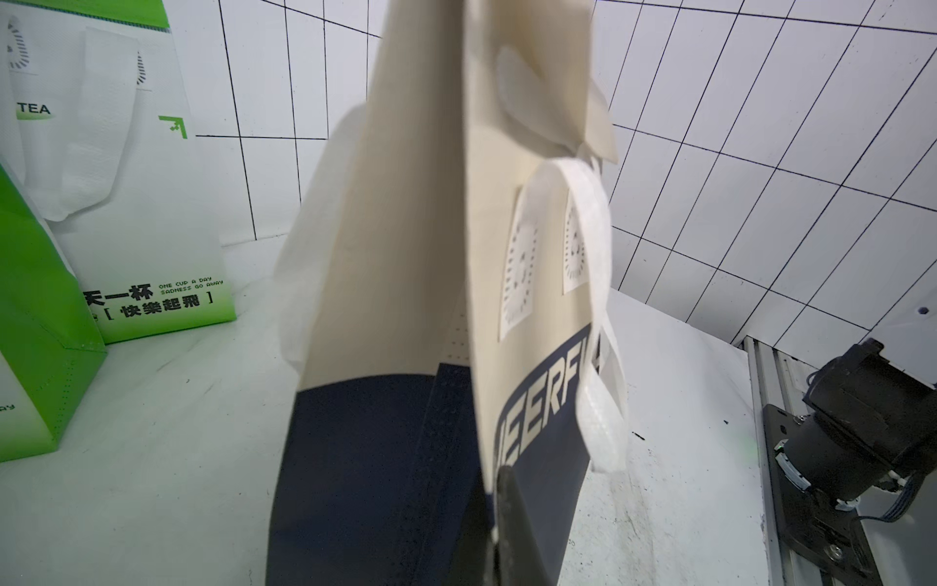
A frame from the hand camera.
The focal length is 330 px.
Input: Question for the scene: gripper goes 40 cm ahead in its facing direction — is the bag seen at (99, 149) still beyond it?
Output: No.
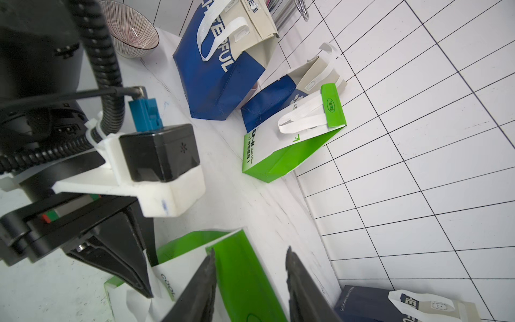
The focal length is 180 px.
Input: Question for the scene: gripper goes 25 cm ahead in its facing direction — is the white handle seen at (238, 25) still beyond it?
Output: Yes.
